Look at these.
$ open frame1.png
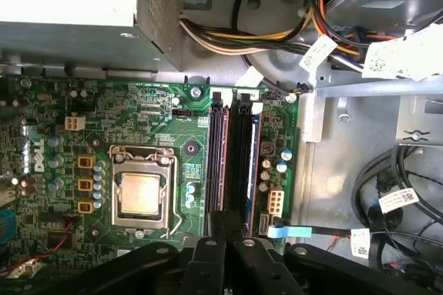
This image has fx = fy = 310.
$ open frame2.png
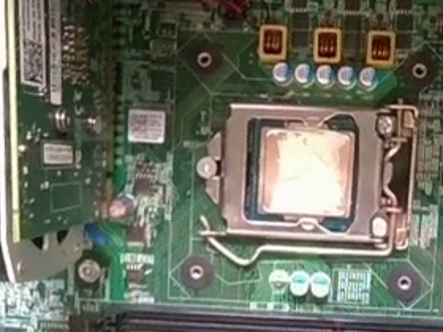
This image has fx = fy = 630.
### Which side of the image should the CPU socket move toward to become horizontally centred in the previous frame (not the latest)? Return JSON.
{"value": "right"}

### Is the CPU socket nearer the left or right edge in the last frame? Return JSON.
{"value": "right"}

